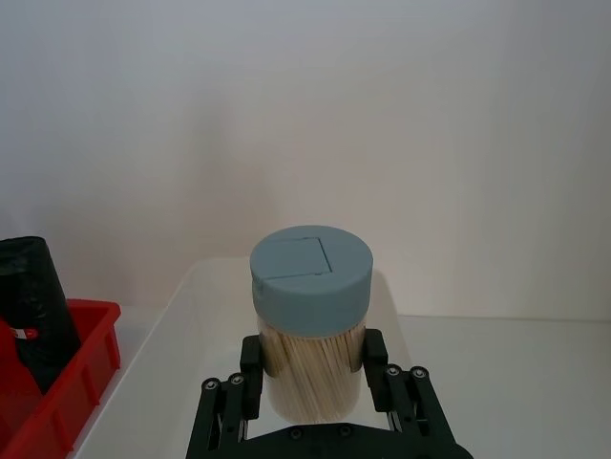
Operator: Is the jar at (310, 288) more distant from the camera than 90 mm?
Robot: yes
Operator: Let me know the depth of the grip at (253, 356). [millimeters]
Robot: approximately 147 mm
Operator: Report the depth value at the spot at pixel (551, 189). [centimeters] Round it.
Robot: approximately 43 cm
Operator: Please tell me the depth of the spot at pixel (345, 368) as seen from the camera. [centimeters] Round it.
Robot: approximately 15 cm
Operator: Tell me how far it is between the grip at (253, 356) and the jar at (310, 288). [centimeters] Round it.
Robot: approximately 4 cm
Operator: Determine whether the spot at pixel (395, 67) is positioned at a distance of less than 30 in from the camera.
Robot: yes
